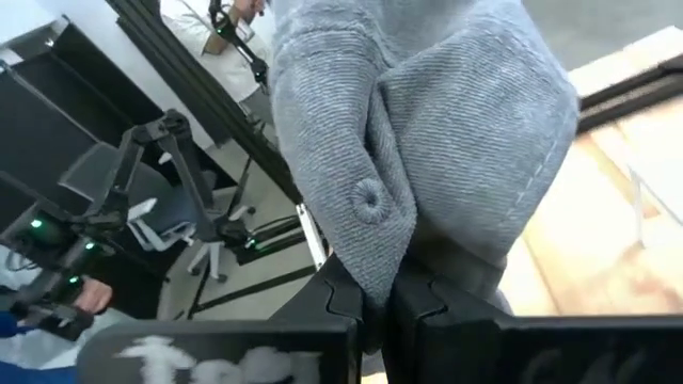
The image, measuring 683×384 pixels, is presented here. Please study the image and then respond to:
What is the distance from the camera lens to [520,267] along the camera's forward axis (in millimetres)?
513

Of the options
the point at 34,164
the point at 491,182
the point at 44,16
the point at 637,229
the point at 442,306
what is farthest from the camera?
the point at 44,16

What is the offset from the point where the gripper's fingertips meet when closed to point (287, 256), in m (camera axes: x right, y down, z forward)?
(-0.345, 0.421, 2.129)

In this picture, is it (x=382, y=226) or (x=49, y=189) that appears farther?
(x=49, y=189)

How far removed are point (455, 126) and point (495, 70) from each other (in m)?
0.017

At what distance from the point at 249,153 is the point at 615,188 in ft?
2.004

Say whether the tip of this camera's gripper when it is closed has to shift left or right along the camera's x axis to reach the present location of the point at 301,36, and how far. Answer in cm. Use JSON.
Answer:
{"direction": "left", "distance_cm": 2.0}

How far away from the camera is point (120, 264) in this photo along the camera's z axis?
8.133 feet

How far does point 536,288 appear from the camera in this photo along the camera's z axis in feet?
1.578

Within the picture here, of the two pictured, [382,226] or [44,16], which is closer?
[382,226]

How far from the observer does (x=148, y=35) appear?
1.761ft

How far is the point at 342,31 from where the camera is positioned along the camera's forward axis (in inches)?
3.22

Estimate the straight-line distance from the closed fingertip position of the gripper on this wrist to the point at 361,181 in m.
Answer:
0.039

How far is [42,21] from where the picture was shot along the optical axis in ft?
9.666

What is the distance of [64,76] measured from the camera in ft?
8.363

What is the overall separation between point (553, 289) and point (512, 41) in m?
0.490

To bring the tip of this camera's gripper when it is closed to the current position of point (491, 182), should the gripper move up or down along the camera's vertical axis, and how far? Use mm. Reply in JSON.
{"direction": "up", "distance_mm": 20}

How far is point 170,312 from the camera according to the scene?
2542 millimetres

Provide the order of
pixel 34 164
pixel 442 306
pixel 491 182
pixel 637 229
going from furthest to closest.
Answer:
pixel 34 164
pixel 637 229
pixel 491 182
pixel 442 306

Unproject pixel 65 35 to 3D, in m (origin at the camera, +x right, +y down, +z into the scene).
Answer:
(-1.990, -1.110, 2.487)

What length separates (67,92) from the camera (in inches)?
98.74

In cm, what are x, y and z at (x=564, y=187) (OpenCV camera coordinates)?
(36.7, -0.2, 56.1)

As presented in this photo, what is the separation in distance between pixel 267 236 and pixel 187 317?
6.147 feet

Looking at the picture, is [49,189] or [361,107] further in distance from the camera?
[49,189]

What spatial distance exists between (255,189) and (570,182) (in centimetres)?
289.5

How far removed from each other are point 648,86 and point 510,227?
0.722 meters

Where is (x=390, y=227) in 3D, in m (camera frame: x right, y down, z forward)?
(0.011, 0.009, 0.077)
